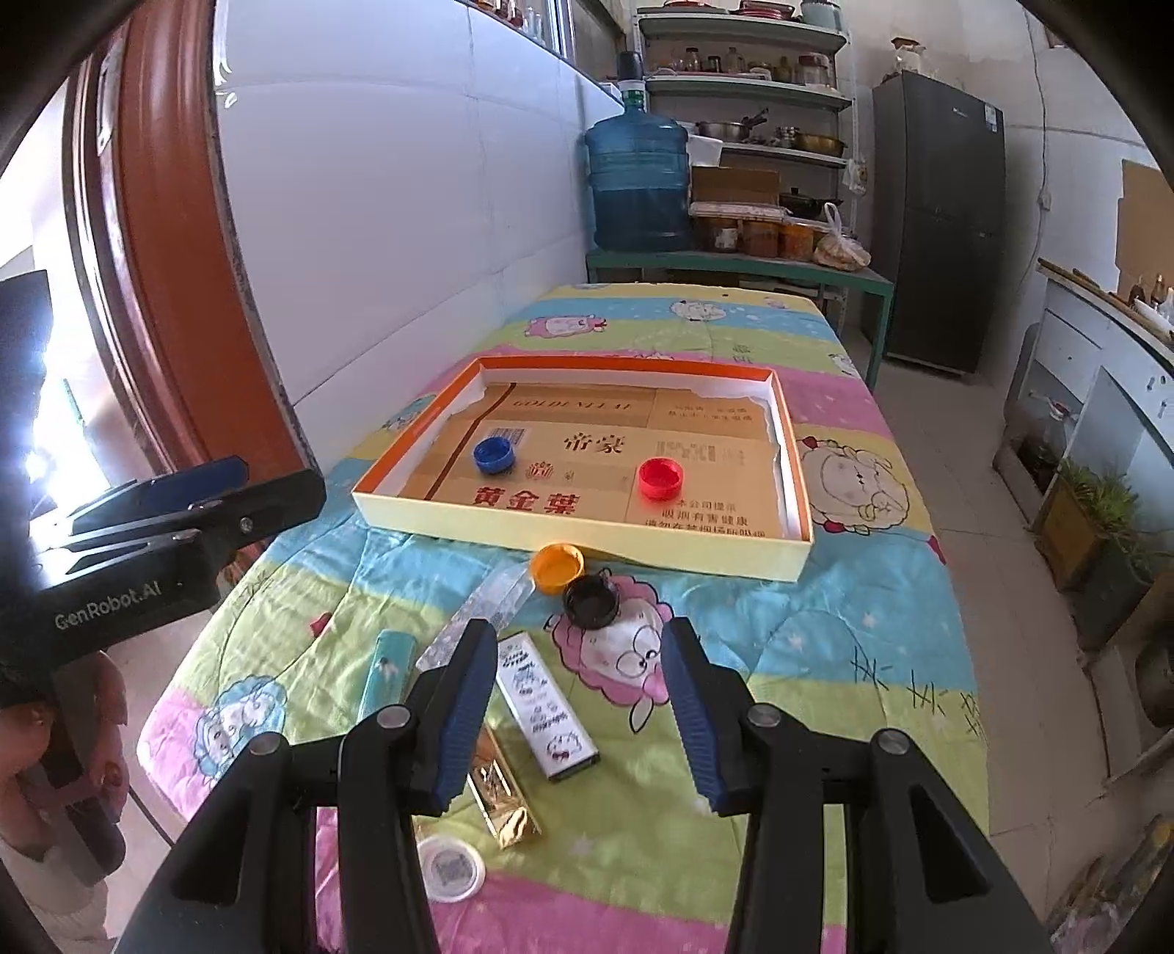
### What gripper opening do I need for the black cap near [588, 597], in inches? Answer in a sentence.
The black cap near [588, 597] is roughly 1.1 inches across.

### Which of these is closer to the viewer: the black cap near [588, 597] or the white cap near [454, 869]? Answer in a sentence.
Looking at the black cap near [588, 597] and the white cap near [454, 869], what sits nearer the lens is the white cap.

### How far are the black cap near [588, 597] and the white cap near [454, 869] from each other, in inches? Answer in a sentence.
The direct distance between the black cap near [588, 597] and the white cap near [454, 869] works out to 6.2 inches.

